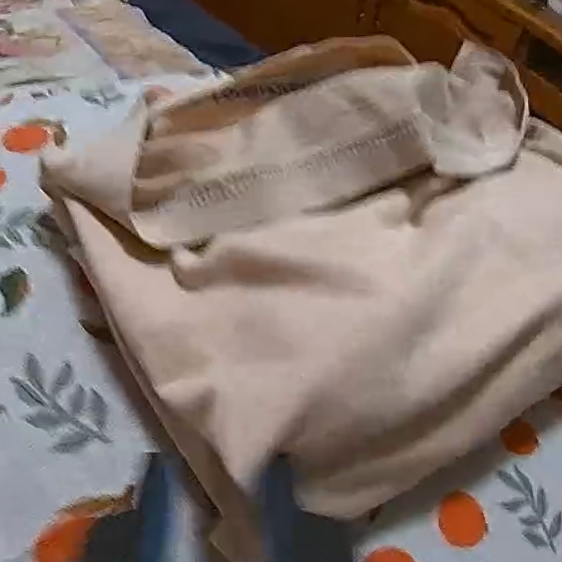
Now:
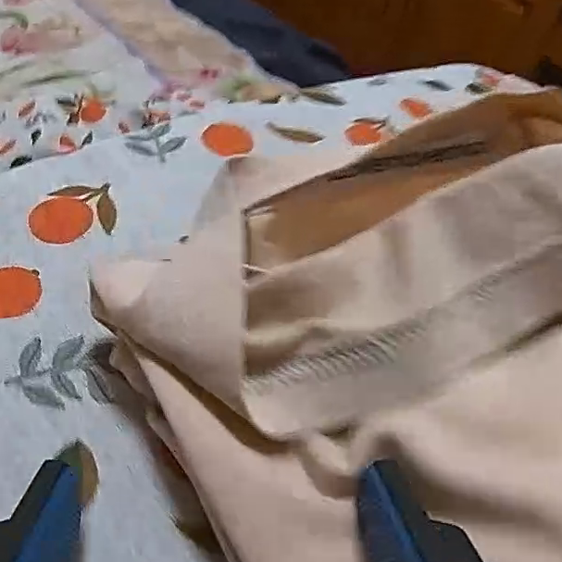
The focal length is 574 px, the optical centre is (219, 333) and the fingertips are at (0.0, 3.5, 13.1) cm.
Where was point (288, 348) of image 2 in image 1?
[165, 191]
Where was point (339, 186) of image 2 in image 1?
[222, 105]
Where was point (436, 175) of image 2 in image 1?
[289, 93]
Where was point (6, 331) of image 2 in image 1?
out of view
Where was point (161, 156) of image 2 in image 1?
[105, 104]
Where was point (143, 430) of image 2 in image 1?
[66, 262]
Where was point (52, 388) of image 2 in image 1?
[4, 236]
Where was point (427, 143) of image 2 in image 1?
[287, 76]
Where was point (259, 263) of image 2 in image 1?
[153, 142]
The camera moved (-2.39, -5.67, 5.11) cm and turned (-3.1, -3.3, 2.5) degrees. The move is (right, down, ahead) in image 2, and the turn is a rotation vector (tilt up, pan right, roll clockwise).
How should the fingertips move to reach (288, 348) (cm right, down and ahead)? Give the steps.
Match in image 1: (165, 191)
Lens distortion: small
Corrected for the turn = (165, 191) rotated by (3.1, 3.3, -2.5) degrees = (191, 160)
Shift in y = 160 − 348 = -188 px
Pixels from centre = 160 − 333 = -173 px
Depth = (focal length × move down − pixels from centre × move ahead) / shift = (574 × (-5.67) − (-173) × 5.11) / (-188) = (-3254.58 − (-884.03)) / (-188) = -2370.55 / (-188) = 12.6 cm
Right of the camera = (x − centre x) × depth / focal length = (288 − 219) × 12.6 / 574 = 1.5 cm
Down from the camera = (y − centre y) × depth / focal length = (348 − 333) × 12.6 / 574 = 0.3 cm
Offset = (right, down, depth) − fingertips = (1.5, 0.3, 12.6) − (0.0, 3.5, 13.1) = (1.5, -3.2, -0.5) cm
Would the fingertips close on that exact spot? no
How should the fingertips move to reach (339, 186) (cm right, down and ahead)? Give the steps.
Match in image 1: (222, 105)
Lens distortion: too large to triangulate
Estimated depth ≈ 13.6 cm
Right of the camera = (x − centre x) × depth / focal length = (339 − 219) × 13.6 / 574 = 2.8 cm
Down from the camera = (y − centre y) × depth / focal length = (186 − 333) × 13.6 / 574 = -3.5 cm
Offset = (right, down, depth) − fingertips = (2.8, -3.5, 13.6) − (0.0, 3.5, 13.1) = (2.8, -7.0, 0.5) cm
Would the fingertips close on that exact spot? no
